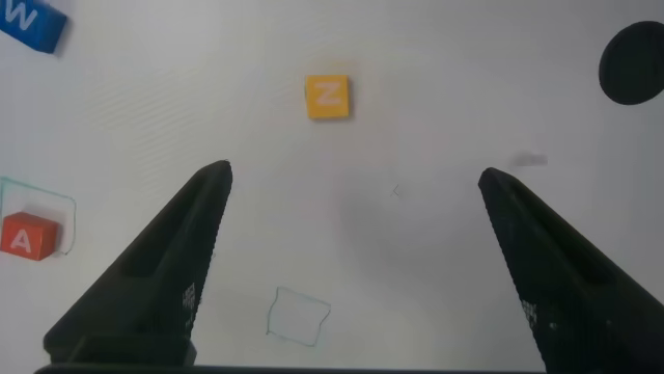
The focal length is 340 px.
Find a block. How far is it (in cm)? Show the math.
Location: (28, 230)
Edges: (23, 256), (34, 215)
Apparent size = sqrt((34 - 23)^2 + (256 - 215)^2) = 42 px
Physical size: about 3.2 cm
Depth = focal length * physical size / apparent size = 340 * 3.2 / 42 = 25.9 cm
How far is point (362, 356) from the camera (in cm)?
31.2
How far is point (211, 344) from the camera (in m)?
0.304
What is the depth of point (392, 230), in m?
0.281
